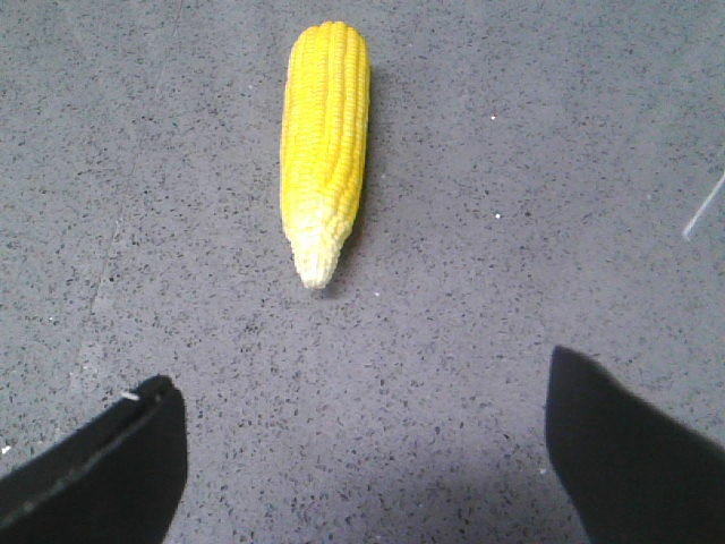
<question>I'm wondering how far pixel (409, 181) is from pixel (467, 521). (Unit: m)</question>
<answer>Close to 0.189 m.</answer>
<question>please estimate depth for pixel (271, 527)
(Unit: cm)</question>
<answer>Looks like 23.5 cm.</answer>
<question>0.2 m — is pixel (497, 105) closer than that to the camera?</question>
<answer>No.</answer>
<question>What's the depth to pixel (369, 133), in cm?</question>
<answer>Approximately 36.2 cm.</answer>
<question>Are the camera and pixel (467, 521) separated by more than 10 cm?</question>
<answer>Yes.</answer>
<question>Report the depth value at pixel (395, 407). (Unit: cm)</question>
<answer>That's 26.2 cm.</answer>
